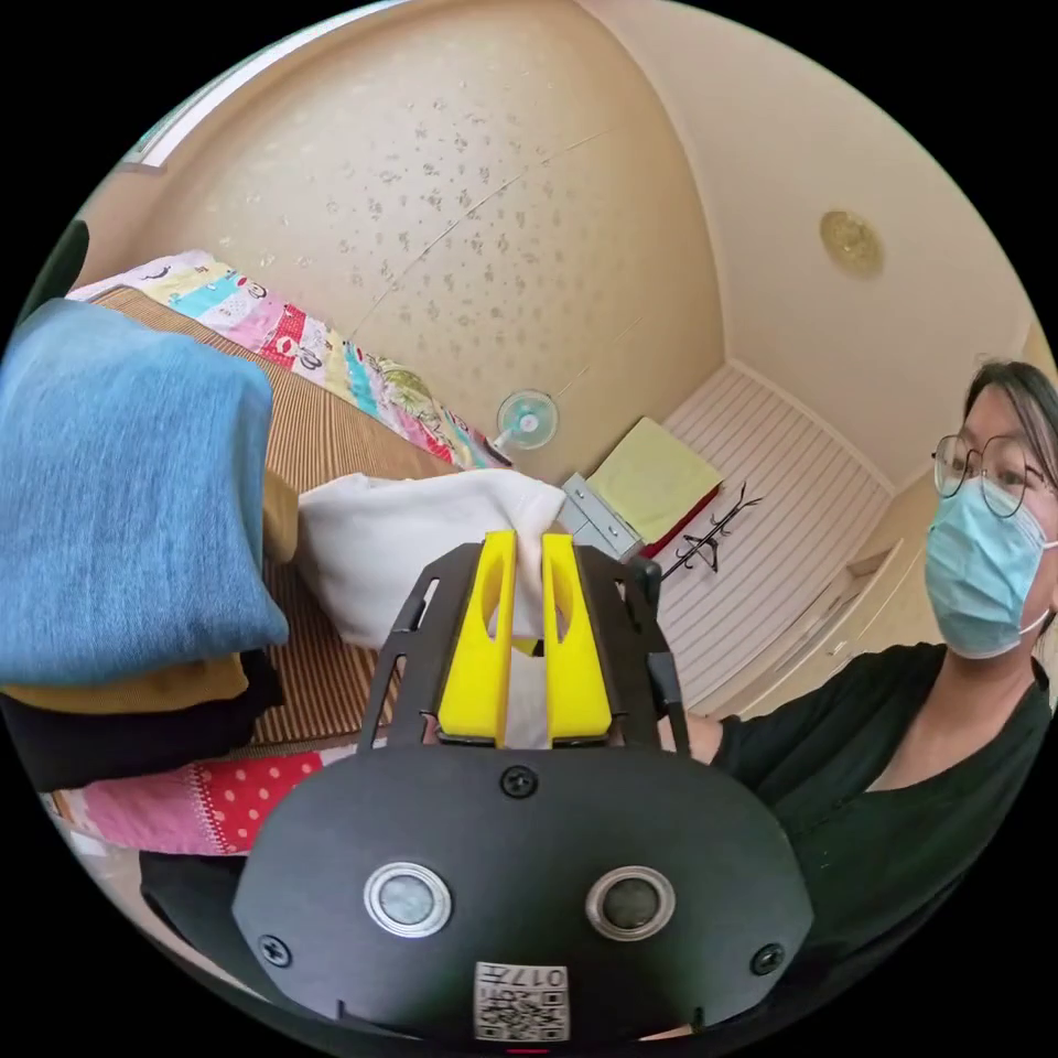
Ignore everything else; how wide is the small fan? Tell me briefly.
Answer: It's about 0.35m across.
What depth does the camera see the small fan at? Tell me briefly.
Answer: 1.71m from the camera.
